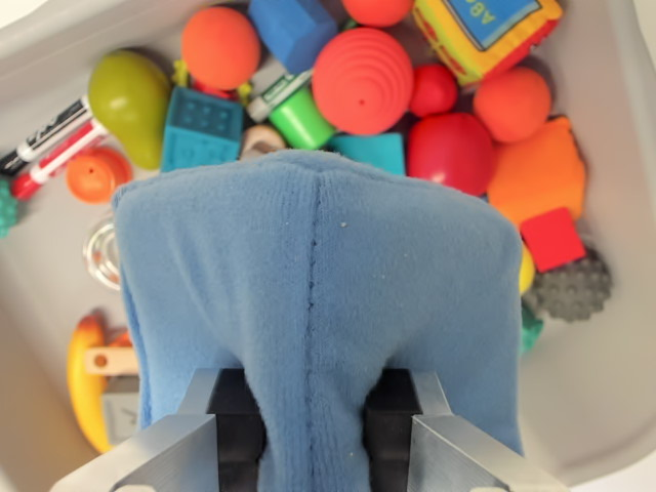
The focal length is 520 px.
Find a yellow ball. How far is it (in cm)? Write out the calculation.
Location: (529, 276)
Endpoints: (524, 292), (529, 253)
Size in the image = √((529 - 524)² + (292 - 253)²) = 39 px
Actual size ≈ 3.6 cm
Distance = focal length × actual size / size in the image = 520 × 3.6 / 39 = 48.0 cm
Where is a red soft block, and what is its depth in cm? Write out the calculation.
Location: (549, 235)
Endpoints: (542, 215), (563, 265)
Size in the image = √((563 - 542)² + (265 - 215)²) = 54 px
Actual size ≈ 4.8 cm
Distance = focal length × actual size / size in the image = 520 × 4.8 / 54 = 46.2 cm
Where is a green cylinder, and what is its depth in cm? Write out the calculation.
Location: (303, 127)
Endpoints: (286, 100), (322, 146)
Size in the image = √((322 - 286)² + (146 - 100)²) = 58 px
Actual size ≈ 4.8 cm
Distance = focal length × actual size / size in the image = 520 × 4.8 / 58 = 43.0 cm
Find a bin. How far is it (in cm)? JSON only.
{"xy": [586, 388], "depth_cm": 48.9}
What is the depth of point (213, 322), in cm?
10.9
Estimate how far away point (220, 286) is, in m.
0.106
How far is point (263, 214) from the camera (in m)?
0.102
